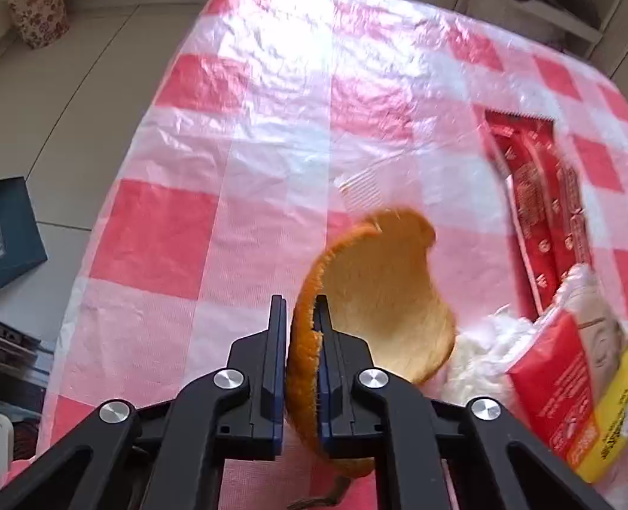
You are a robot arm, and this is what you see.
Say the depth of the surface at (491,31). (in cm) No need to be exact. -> about 31 centimeters
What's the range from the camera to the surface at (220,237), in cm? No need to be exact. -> about 17 centimeters
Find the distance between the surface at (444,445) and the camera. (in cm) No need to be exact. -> about 7 centimeters
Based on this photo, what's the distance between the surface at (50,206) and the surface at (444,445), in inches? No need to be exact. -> about 31 inches
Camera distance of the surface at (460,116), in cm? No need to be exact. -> about 24 centimeters
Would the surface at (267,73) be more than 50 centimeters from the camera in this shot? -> no
